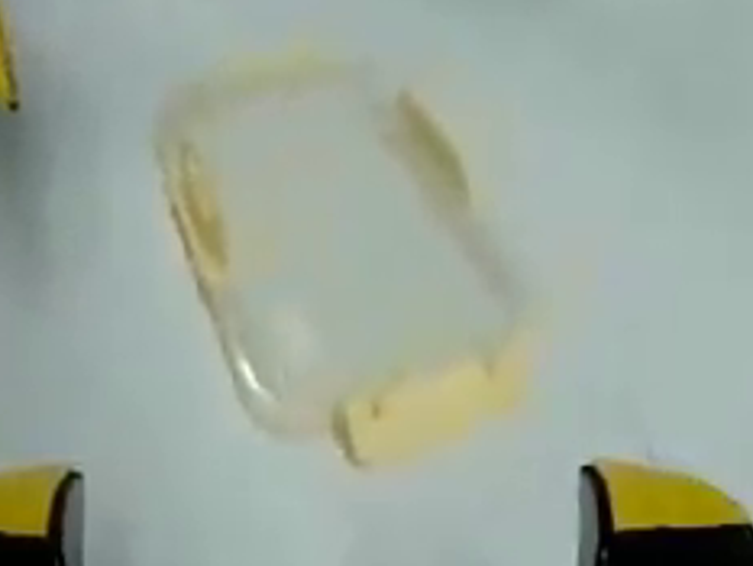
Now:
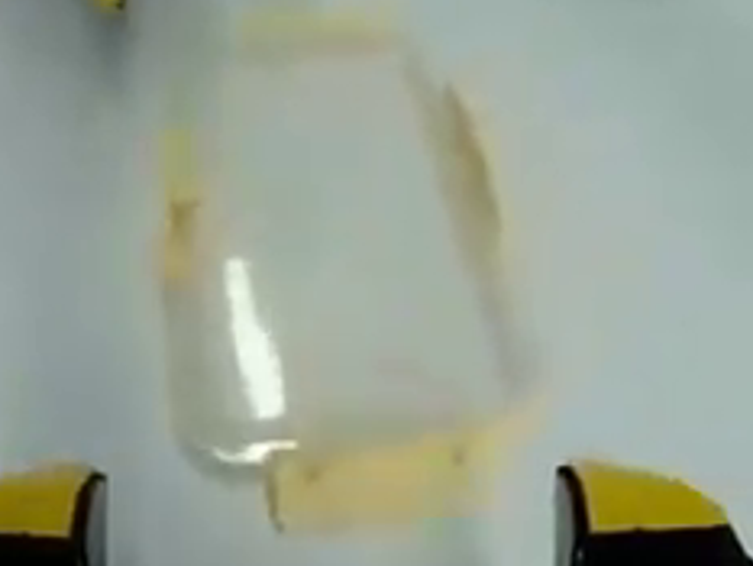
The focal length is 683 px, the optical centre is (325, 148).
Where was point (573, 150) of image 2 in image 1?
[510, 123]
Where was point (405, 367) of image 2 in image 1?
[423, 312]
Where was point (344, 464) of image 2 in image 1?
[397, 398]
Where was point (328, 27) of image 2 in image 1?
[278, 67]
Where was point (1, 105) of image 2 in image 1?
[9, 179]
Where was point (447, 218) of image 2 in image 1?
[422, 194]
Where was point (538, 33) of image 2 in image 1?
[456, 40]
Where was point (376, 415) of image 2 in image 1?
[411, 354]
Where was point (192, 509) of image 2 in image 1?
[279, 466]
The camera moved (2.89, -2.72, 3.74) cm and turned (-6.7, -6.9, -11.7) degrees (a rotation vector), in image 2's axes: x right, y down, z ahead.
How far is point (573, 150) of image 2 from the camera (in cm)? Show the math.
In image 1: (510, 123)
Lens distortion: too large to triangulate
Estimated depth ≈ 26.9 cm
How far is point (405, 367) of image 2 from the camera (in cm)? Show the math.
In image 1: (423, 312)
Lens distortion: too large to triangulate
Estimated depth ≈ 20.0 cm
